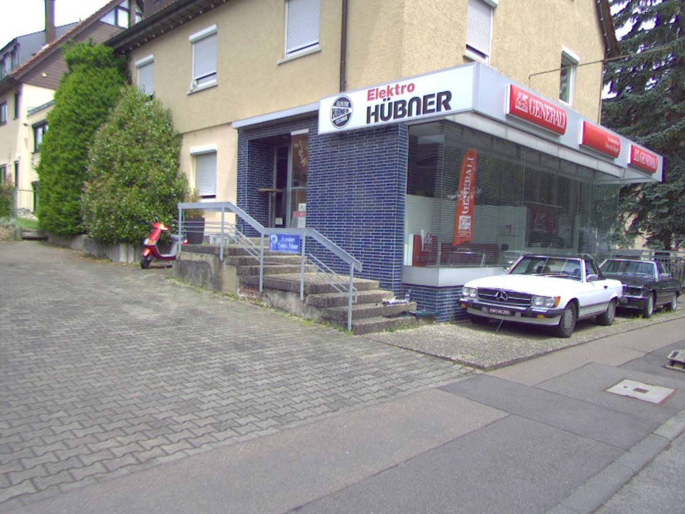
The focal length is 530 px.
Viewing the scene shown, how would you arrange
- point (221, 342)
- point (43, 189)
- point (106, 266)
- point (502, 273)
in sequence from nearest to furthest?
point (221, 342) → point (502, 273) → point (106, 266) → point (43, 189)

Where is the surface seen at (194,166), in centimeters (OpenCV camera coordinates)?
(-410, -241, 1441)

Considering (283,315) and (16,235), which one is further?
(16,235)

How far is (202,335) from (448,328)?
4089 millimetres

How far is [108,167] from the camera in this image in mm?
13748

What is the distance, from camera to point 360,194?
401 inches

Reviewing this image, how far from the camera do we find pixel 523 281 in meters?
8.86

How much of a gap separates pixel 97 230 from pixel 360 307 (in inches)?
331

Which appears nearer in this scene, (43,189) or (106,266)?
(106,266)

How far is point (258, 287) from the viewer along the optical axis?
31.2 feet

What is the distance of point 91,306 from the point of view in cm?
791

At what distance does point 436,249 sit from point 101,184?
9085mm

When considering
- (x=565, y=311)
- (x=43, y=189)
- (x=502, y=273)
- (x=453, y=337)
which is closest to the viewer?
(x=453, y=337)

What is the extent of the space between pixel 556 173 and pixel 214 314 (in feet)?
36.2

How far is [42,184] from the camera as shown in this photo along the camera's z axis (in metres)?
16.0

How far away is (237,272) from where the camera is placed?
9870mm

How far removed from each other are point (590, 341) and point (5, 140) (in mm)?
28839

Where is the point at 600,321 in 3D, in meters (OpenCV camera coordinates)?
(4.53, 1.08, 9.55)

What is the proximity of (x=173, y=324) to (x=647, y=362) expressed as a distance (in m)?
6.40

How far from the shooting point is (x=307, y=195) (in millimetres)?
11244

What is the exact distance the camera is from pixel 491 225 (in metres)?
12.2

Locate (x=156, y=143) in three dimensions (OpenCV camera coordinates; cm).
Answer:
(-495, -290, 1374)

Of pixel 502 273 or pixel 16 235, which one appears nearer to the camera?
pixel 502 273
